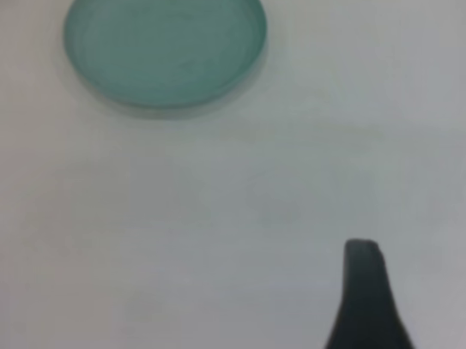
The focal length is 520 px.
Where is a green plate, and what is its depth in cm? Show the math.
Pixel: (165, 29)
Endpoints: (63, 33), (266, 33)
Size in the image = 266 - 63 = 203 px
Actual size: about 20.8 cm
Depth = focal length * actual size / size in the image = 520 * 20.8 / 203 = 53.3 cm
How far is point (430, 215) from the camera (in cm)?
47.1
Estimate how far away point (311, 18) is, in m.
0.585
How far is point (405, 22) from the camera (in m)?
0.590
